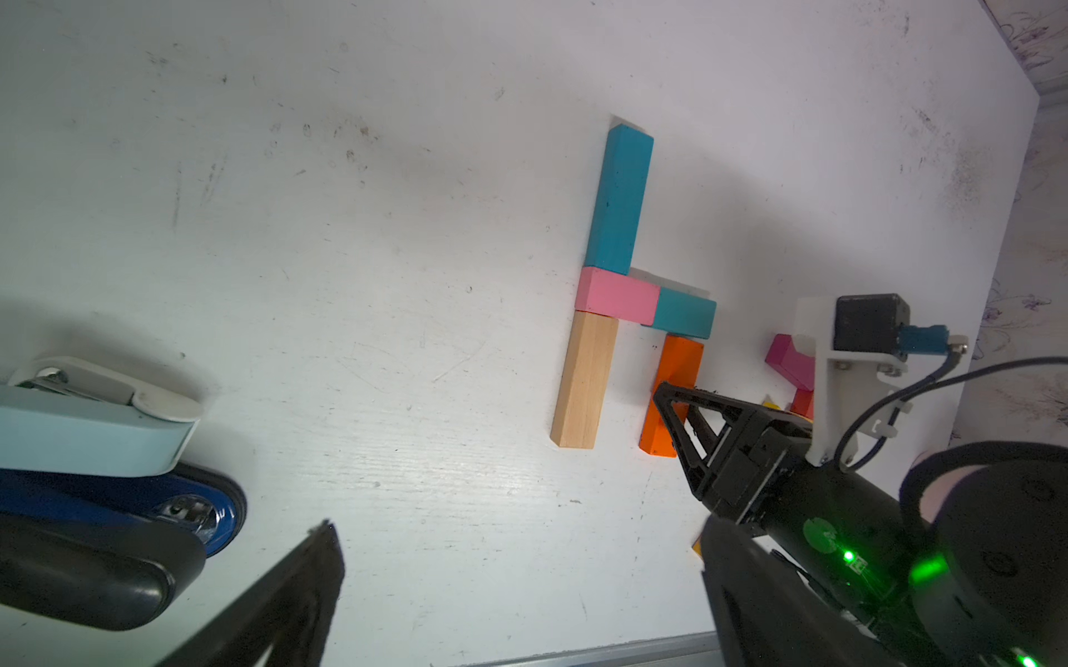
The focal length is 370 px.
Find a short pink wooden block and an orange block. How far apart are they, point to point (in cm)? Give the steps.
Short pink wooden block: at (613, 295), depth ≈ 25.9 cm
Orange block: at (680, 357), depth ≈ 29.7 cm
Gap in the image plane ≈ 7.5 cm
Depth gap = 29.7 - 25.9 = 3.8 cm
Total distance = √(gap in the image plane² + depth gap²) = √(7.5² + 3.8²) = 8.4 cm
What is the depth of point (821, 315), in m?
0.22
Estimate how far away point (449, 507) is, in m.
0.25
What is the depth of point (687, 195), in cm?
29.3
